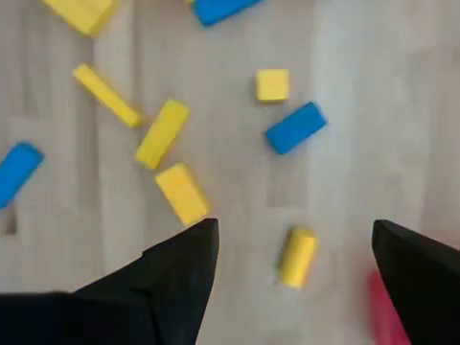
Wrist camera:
Operator: If tape were laid horizontally from the left edge of the picture, which would it reach using less tape, the blue block at [11, 175] or the long yellow block at [166, 127]?
Robot: the blue block
Operator: If a person described the blue block at [11, 175] as being to the left of the long yellow block at [166, 127] here, did they get it right?
Robot: yes
